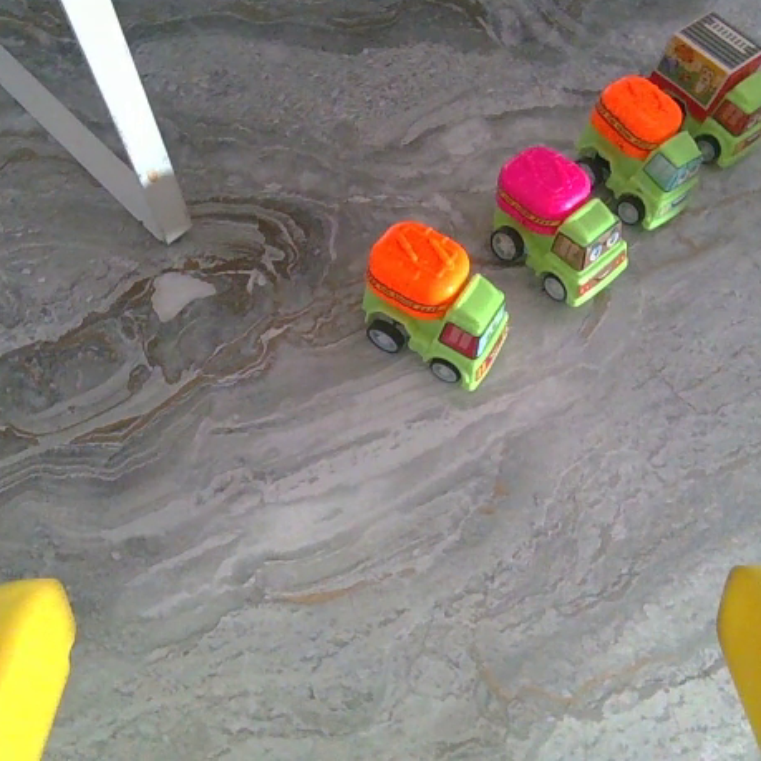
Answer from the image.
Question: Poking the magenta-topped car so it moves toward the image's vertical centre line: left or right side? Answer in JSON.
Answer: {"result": "right"}

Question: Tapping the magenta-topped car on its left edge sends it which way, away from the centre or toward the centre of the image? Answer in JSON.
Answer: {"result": "away from the centre"}

